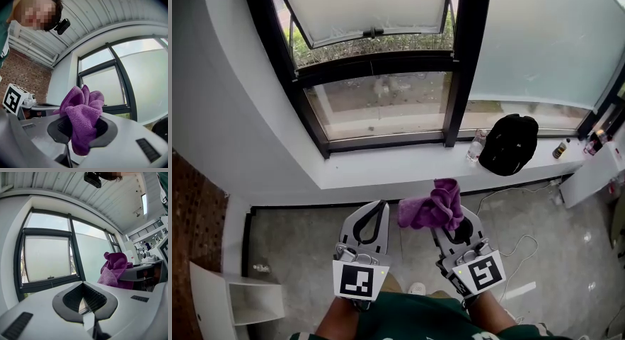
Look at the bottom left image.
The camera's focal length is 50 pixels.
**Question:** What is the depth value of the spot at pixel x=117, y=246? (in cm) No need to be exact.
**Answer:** 238 cm.

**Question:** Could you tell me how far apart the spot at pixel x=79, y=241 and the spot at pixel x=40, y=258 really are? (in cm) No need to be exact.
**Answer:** 80 cm.

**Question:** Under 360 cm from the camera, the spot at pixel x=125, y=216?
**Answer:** Yes.

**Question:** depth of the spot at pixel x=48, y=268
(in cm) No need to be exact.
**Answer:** 74 cm.

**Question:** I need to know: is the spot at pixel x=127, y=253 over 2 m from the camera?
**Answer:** No.

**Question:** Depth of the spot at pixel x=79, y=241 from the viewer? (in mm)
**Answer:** 1117 mm.

